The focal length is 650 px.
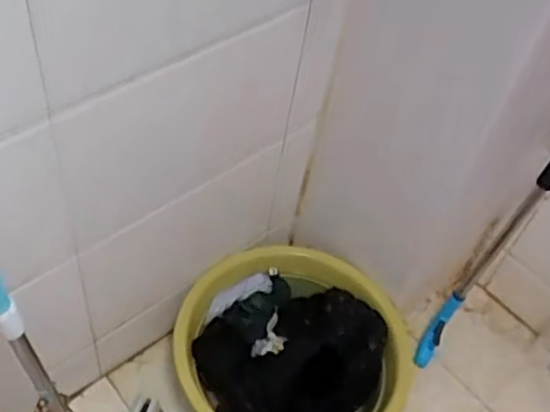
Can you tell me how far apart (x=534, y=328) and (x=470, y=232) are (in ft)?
0.938

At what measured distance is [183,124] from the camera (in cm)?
127.6

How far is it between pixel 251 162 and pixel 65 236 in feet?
1.568

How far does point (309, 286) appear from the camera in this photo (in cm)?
156.8

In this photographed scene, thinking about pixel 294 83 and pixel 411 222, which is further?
pixel 411 222

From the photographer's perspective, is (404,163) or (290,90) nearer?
(290,90)

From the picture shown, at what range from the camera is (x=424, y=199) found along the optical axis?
1.684m

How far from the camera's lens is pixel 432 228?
5.713 feet

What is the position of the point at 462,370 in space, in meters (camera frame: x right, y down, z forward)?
(0.438, 0.385, 1.587)

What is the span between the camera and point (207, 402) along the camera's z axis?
133.4cm

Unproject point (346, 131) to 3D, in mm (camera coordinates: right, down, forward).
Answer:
(161, -171, 1497)

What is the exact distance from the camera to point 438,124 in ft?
4.938

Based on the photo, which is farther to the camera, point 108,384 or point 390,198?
point 390,198

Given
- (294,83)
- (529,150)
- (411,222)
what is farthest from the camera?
(411,222)

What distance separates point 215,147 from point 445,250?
76.5cm

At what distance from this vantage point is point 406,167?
63.26 inches

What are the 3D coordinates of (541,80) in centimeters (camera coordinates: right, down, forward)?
(55.2, -26.2, 139.4)

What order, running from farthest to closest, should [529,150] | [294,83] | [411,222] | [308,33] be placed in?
1. [411,222]
2. [529,150]
3. [294,83]
4. [308,33]

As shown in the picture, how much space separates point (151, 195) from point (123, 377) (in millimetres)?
420

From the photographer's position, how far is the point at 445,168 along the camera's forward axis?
160.7 centimetres

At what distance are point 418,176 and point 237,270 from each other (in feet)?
1.659

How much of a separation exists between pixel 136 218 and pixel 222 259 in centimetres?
23.3

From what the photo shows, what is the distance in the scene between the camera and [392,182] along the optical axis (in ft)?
5.379
